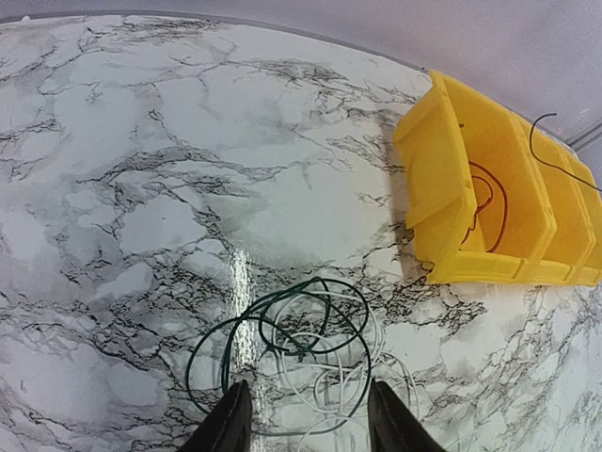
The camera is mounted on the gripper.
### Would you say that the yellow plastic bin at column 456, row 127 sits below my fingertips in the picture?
no

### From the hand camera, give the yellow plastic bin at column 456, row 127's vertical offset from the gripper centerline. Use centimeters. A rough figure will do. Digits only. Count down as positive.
-7

